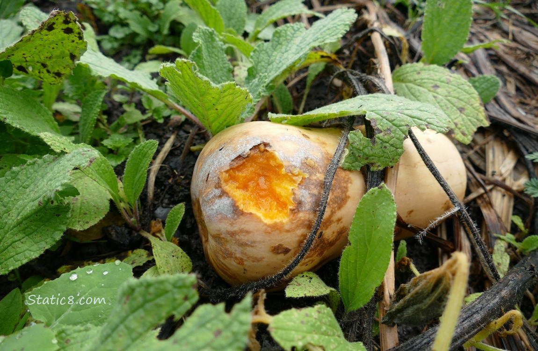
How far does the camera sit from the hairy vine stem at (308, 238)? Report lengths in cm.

33.1

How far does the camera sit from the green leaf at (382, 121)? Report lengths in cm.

34.8

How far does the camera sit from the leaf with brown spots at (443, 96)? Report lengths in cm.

43.4

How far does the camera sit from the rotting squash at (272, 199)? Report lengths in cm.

34.0

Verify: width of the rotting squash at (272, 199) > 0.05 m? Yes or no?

Yes.

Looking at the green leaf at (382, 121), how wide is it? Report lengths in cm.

5.5

